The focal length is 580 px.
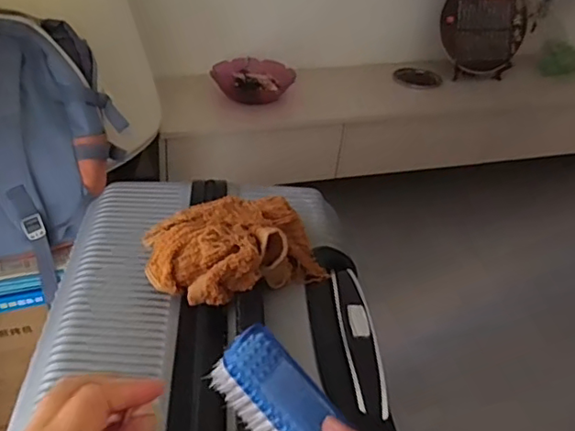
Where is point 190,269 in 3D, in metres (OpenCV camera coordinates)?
(-0.078, 0.043, 0.453)

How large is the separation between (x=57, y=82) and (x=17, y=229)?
0.855 feet

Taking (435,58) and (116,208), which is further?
(435,58)

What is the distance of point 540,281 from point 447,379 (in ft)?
1.267

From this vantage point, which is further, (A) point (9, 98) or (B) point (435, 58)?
(B) point (435, 58)

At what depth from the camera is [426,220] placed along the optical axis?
71.22 inches

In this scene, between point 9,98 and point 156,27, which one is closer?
point 9,98

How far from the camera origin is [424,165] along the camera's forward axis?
1.812 m

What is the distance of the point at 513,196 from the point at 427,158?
27.5 centimetres

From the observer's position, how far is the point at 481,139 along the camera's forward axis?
182.9 centimetres

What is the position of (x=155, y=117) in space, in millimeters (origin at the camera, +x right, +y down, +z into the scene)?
(-319, -235, 1367)

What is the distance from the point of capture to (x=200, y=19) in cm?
172.1

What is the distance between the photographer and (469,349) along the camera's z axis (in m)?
1.764

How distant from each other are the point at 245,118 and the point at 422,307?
0.789m

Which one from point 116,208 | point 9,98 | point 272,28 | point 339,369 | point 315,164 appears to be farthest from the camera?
point 272,28

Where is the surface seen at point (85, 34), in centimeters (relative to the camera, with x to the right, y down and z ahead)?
(-42.4, -38.1, 118.0)

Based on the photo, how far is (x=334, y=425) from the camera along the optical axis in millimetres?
308

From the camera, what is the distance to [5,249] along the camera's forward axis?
35.21 inches

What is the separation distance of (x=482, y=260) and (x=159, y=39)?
3.817 feet

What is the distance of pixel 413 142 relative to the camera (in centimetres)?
181.0

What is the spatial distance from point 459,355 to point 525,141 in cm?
68.1

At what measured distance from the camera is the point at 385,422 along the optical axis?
16.61 inches

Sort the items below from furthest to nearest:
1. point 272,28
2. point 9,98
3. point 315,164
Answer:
point 272,28
point 315,164
point 9,98
